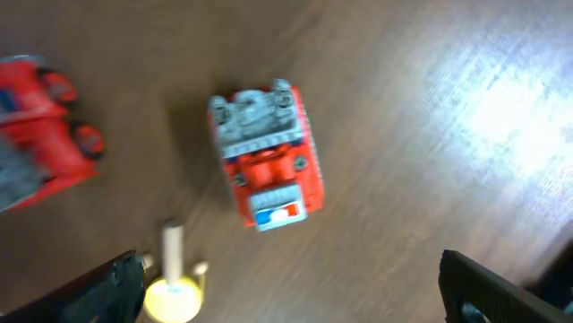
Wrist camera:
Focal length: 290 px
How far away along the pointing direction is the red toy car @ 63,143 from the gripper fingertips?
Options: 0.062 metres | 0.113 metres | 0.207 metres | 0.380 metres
0.113 metres
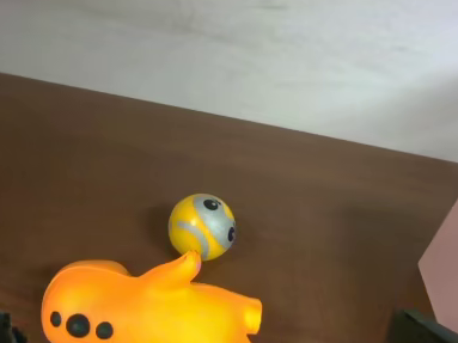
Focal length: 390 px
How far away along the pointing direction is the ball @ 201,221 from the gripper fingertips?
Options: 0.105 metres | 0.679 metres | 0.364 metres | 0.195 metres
0.195 metres
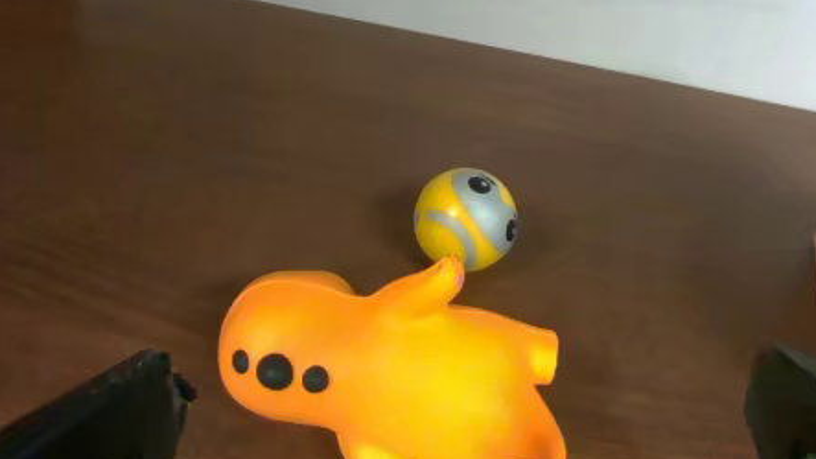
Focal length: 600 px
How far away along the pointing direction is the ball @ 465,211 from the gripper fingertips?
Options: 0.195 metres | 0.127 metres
0.195 metres
